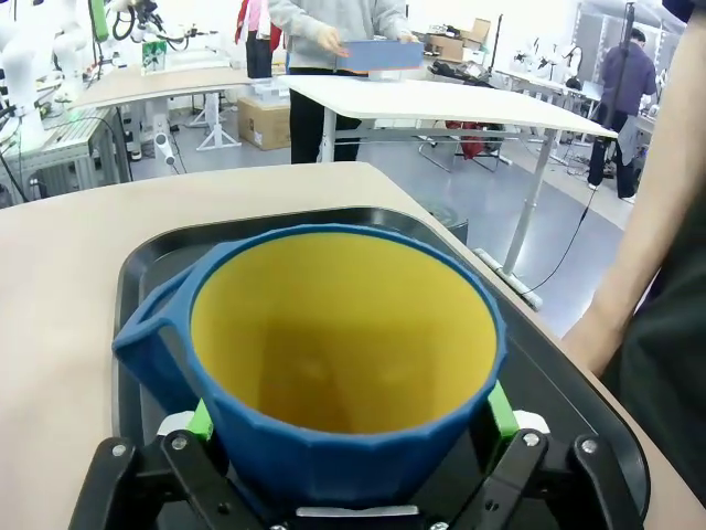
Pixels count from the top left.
The picture puts point column 335, row 122 at a depth of 106cm.
The picture puts point column 522, row 223 at a depth of 174cm.
The picture puts point column 266, row 250 at a depth of 12cm.
The picture puts point column 261, row 216 at a depth of 34cm.
